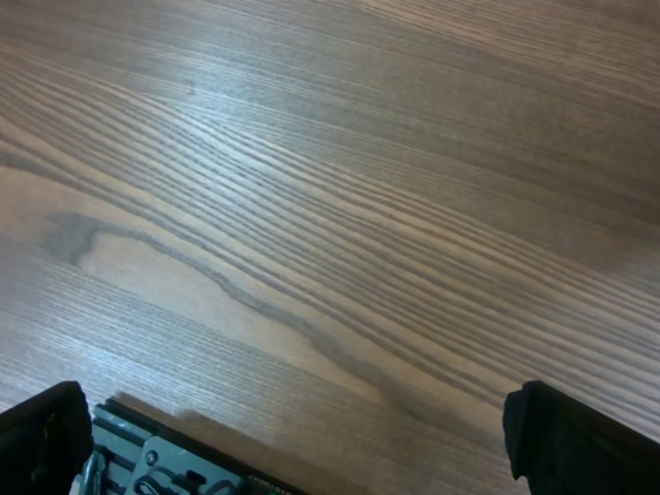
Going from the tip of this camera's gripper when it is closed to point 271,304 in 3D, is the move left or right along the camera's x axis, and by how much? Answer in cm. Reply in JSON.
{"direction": "left", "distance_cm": 3.9}

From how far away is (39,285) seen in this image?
0.355 meters

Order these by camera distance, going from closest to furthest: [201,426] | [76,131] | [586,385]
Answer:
[586,385] → [201,426] → [76,131]

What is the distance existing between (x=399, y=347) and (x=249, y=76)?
0.238 m

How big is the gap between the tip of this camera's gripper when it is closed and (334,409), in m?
0.250

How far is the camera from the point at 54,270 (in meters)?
0.355

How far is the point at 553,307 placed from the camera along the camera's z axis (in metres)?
0.321

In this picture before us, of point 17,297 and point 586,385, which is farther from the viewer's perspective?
point 17,297

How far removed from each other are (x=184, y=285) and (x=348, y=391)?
149 millimetres

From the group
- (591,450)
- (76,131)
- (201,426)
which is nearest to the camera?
(591,450)

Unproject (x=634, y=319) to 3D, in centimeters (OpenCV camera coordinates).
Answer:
(20.9, 5.0, 31.6)

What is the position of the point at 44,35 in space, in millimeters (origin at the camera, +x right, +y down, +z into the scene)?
(-245, -183, 367)

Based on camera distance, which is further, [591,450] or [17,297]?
[17,297]

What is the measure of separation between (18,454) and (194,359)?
280mm

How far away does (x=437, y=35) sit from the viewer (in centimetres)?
33.9

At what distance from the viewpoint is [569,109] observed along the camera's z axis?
328 mm

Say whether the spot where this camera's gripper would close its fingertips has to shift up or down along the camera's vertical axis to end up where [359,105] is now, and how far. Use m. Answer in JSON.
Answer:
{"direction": "up", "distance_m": 0.142}

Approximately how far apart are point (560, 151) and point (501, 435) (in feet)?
0.673

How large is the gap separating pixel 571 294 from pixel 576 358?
0.044m

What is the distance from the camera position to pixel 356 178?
33.8 cm

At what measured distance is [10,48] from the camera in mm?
369

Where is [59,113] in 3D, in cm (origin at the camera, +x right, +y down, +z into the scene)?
(-22.8, -11.3, 36.2)

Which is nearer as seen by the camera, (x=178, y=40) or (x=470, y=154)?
(x=470, y=154)

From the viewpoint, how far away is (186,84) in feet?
1.160

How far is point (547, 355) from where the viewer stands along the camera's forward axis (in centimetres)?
32.0

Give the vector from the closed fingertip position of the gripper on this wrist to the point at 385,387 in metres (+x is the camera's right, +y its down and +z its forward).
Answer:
(0.046, 0.068, 0.233)

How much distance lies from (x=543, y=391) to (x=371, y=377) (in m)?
0.248
